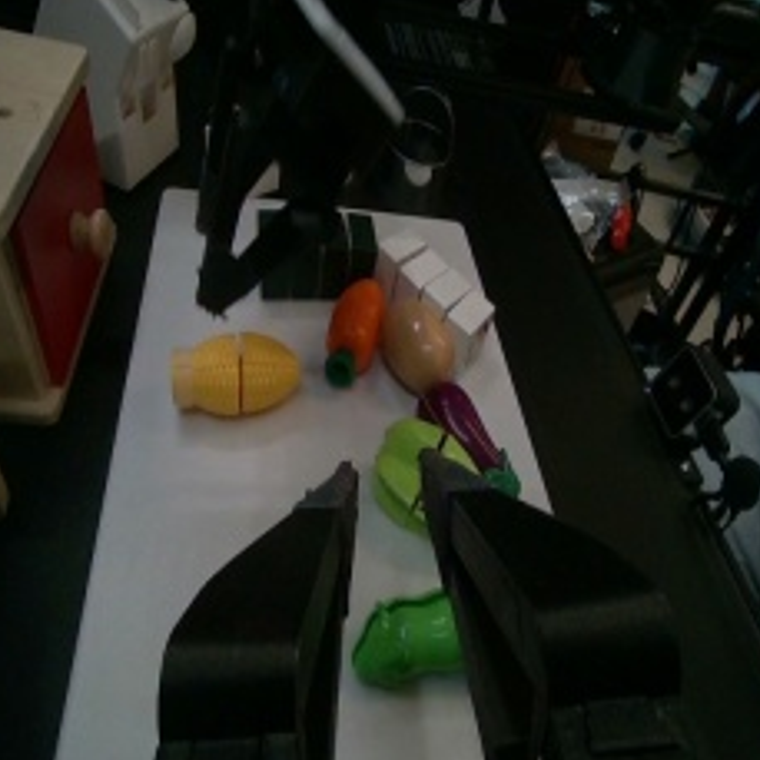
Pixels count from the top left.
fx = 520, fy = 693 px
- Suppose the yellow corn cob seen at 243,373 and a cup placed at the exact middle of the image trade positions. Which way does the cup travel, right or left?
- left
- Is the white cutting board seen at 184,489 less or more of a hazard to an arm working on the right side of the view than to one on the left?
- less
